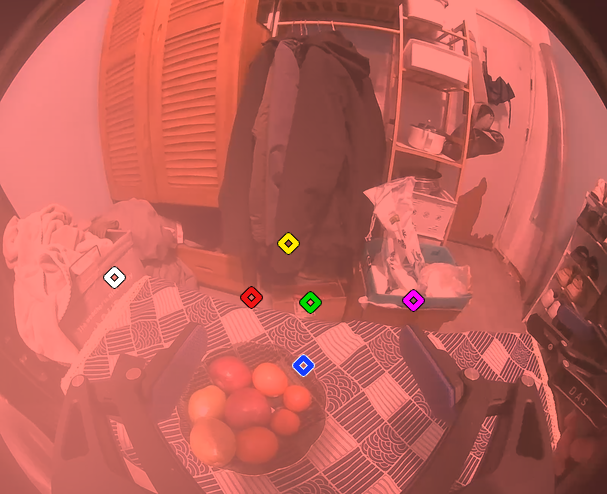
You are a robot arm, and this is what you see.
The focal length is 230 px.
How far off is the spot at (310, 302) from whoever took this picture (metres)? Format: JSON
{"estimate_m": 0.824}
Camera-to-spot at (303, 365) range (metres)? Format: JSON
{"estimate_m": 0.363}
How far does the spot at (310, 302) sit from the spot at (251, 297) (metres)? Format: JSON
{"estimate_m": 0.321}
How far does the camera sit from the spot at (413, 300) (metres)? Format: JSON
{"estimate_m": 0.592}
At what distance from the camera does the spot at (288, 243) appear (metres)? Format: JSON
{"estimate_m": 0.651}
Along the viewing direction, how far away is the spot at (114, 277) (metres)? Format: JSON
{"estimate_m": 0.455}
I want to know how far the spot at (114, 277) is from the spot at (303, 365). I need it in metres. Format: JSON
{"estimate_m": 0.512}
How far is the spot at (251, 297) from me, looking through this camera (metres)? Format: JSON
{"estimate_m": 1.017}
